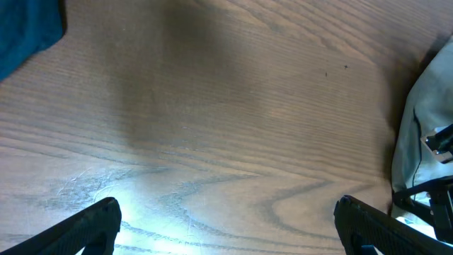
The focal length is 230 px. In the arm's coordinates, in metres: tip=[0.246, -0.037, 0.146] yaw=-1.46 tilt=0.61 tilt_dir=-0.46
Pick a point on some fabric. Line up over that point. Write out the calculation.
Fabric: at (30, 18)
Spot straight below the gripper: (174, 165)
Gap right in the image: about -0.121 m
Gap up in the image: about 0.124 m
Image right, in the arm's axes = (cos(yaw), sin(yaw)) = (cos(-1.46), sin(-1.46)) = (0.111, -0.994)
Image up, in the arm's axes = (-sin(yaw), cos(yaw)) = (0.994, 0.111)
Move = gap right * image right + gap up * image up = -0.121 * (0.111, -0.994) + 0.124 * (0.994, 0.111) = (0.110, 0.134) m
New position = tip + move = (0.246, -0.037) + (0.110, 0.134) = (0.356, 0.097) m
Distance to move = sqrt(0.110^2 + 0.134^2) = 0.173 m
Lined up already (within 0.02 m)? 0.173 >= 0.02, so no
